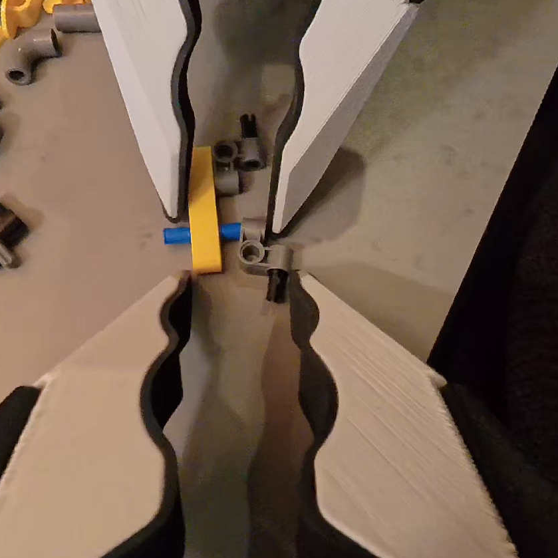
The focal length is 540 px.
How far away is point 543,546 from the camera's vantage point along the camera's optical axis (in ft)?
0.22

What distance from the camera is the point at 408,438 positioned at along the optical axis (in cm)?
8.3

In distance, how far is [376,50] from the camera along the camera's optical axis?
5.06 inches

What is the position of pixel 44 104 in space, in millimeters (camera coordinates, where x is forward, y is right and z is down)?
(174, -76, -54)

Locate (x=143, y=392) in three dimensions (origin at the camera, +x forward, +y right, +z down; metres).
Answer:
(0.090, -0.024, 0.020)

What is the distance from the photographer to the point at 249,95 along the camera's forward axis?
0.589ft

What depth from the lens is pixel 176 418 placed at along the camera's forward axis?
14.3 centimetres

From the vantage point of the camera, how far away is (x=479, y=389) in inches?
8.40

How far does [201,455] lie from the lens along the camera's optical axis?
5.51 inches

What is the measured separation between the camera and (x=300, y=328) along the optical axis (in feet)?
0.42

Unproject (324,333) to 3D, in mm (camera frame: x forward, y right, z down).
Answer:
(109, 9, 12)

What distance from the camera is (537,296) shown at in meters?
0.22
